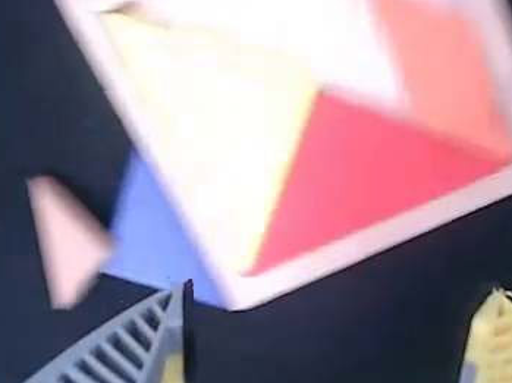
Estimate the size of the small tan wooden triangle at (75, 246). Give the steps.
Physical span ≈ 4.0 cm
Edge pixels: (62, 185), (85, 292)
Apparent span = √((85 - 62)² + (292 - 185)²) = 109 px
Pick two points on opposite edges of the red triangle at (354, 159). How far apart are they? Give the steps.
Physical span ≈ 4.7 cm
Edge pixels: (327, 94), (380, 221)
Apparent span = √((380 - 327)² + (221 - 94)²) = 138 px
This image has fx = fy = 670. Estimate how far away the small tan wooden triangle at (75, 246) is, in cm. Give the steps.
Depth = focal length × physical span / apparent span = 670 × 4.0 / 109 = 24.6 cm
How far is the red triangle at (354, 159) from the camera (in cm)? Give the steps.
Depth = focal length × physical span / apparent span = 670 × 4.7 / 138 = 22.8 cm
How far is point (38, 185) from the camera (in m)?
0.225
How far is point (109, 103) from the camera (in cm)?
21.9
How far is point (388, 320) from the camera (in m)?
0.241
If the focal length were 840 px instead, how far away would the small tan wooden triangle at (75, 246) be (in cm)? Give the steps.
Depth = focal length × physical span / apparent span = 840 × 4.0 / 109 = 30.8 cm
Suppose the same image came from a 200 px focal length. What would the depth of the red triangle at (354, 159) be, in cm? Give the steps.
Depth = focal length × physical span / apparent span = 200 × 4.7 / 138 = 6.8 cm
